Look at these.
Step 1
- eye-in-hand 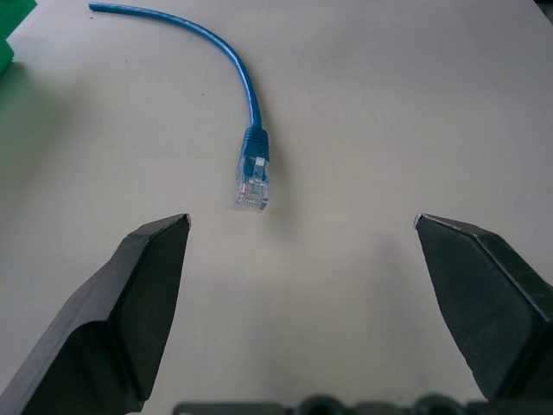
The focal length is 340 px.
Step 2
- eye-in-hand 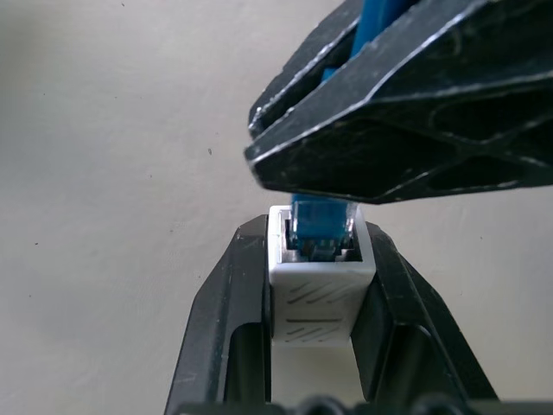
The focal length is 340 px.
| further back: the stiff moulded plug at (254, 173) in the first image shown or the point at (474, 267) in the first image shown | the stiff moulded plug at (254, 173) in the first image shown |
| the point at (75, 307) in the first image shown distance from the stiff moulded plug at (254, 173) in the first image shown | 0.08 meters |
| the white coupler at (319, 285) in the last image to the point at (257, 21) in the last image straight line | 0.12 meters |
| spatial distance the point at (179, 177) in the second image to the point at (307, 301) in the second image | 0.07 meters |
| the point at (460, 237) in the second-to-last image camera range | 0.08 meters |
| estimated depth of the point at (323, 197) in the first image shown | 0.14 meters |
